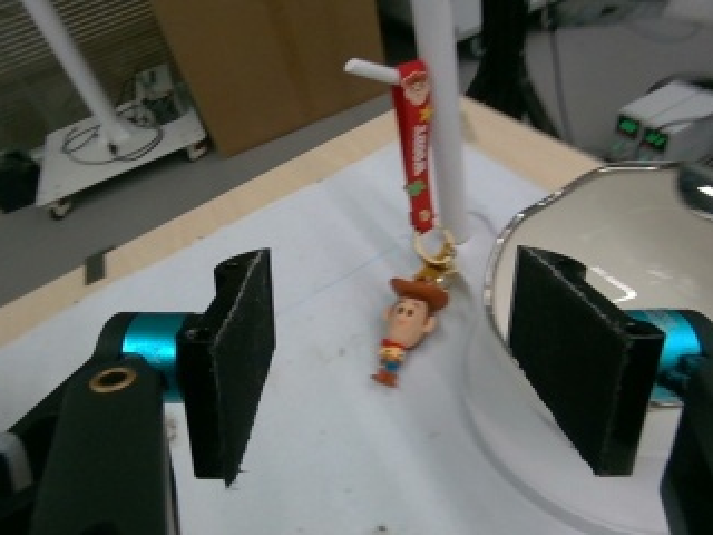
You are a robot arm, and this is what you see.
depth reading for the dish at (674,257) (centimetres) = 25
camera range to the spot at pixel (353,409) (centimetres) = 30
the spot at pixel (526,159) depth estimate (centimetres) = 45
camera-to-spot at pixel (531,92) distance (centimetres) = 124
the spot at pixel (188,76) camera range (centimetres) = 166
